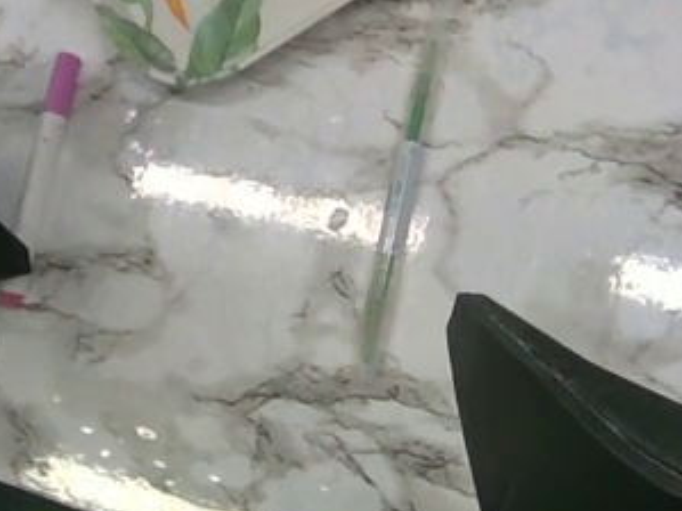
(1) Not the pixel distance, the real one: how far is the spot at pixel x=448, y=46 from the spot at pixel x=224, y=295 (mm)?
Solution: 144
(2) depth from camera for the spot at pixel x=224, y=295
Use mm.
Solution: 389
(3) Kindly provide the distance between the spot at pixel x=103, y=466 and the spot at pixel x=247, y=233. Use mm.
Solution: 119
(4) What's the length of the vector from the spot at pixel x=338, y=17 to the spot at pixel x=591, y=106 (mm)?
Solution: 115
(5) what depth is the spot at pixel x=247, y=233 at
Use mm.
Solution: 391
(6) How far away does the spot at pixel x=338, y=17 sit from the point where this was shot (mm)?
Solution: 397
